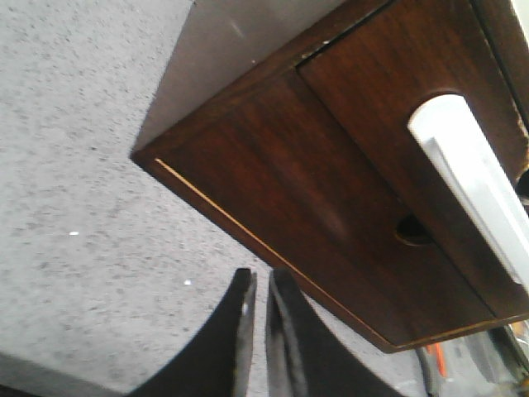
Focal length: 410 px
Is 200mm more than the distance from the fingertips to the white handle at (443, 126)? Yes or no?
Yes
